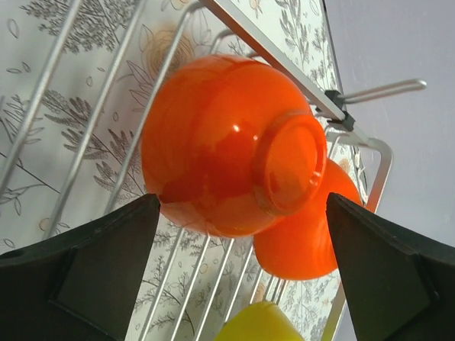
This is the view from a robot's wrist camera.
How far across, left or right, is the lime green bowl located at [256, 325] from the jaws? The sideways correction needed to align the end effector with the lime green bowl located at [256, 325] is 10 mm right.
